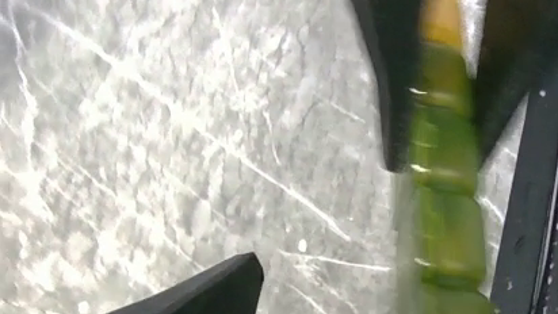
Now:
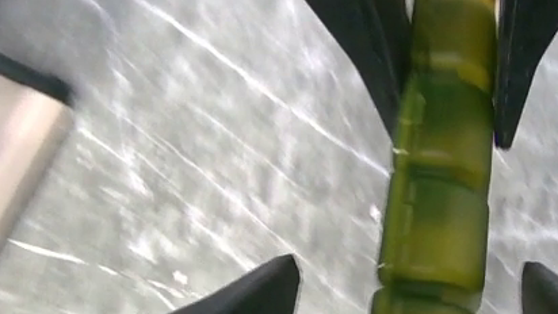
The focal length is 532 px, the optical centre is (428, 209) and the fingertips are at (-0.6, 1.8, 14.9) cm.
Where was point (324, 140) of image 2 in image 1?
[253, 174]
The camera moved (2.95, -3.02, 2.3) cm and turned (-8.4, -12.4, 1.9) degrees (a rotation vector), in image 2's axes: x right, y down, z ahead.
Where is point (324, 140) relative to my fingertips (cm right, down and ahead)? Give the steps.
Same point in image 1: (253, 174)
Lens distortion: small
Corrected for the turn = (253, 174) rotated by (8.4, 12.4, -1.9) degrees = (370, 101)
Shift in x = 370 - 324 = 46 px
Pixels from centre = 370 - 428 = -58 px
Depth = (focal length * move right - pixels from centre * move ahead) / shift = (532 * 2.95 - (-58) * 2.3) / 46 = (1569.4 - (-133.4)) / 46 = 1702.8 / 46 = 37.0 cm
Right of the camera = (x - centre x) * depth / focal length = (324 - 428) * 37.0 / 532 = -7.2 cm
Down from the camera = (y - centre y) * depth / focal length = (140 - 209) * 37.0 / 532 = -4.8 cm
From the fingertips = (right, down, depth) - fingertips = (-7.2, -4.8, 37.0) - (-0.6, 1.8, 14.9) = (-6.6, -6.6, 22.1) cm
Between the fingers? no
